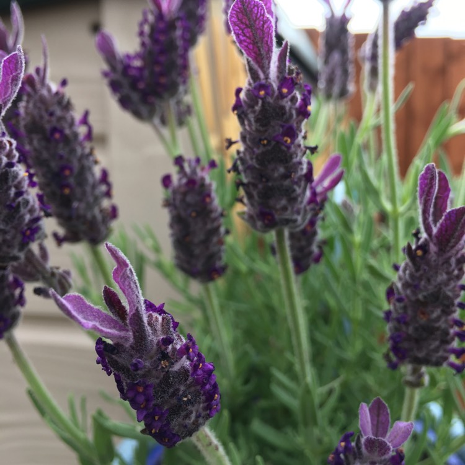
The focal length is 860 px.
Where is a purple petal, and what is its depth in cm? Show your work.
Location: (131, 294)
Opposite edges: (111, 243), (143, 349)
Span in the image = sqrt((143 - 111)^2 + (349 - 243)^2) = 111 px
Physical span: about 1.8 cm
Depth = focal length * physical span / span in the image = 860 * 1.8 / 111 = 13.9 cm
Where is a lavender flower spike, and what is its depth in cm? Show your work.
Location: (65, 160)
Opposite edges: (44, 45), (95, 244)
Span in the image = sqrt((95 - 44)^2 + (244 - 45)^2) = 205 px
Physical span: about 5.1 cm
Depth = focal length * physical span / span in the image = 860 * 5.1 / 205 = 21.4 cm
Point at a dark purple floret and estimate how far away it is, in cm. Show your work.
Location: (149, 359)
Opposite edges: (108, 243), (197, 429)
Span in the image = sqrt((197 - 108)^2 + (429 - 243)^2) = 206 px
Physical span: about 3.6 cm
Depth = focal length * physical span / span in the image = 860 * 3.6 / 206 = 15.0 cm
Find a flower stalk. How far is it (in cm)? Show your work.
Location: (294, 309)
Opposite edges: (278, 229), (307, 381)
Span in the image = sqrt((307 - 278)^2 + (381 - 229)^2) = 155 px
Physical span: about 3.8 cm
Depth = focal length * physical span / span in the image = 860 * 3.8 / 155 = 21.1 cm
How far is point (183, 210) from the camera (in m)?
0.219
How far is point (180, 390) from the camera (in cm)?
15.4
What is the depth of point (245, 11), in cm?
15.3
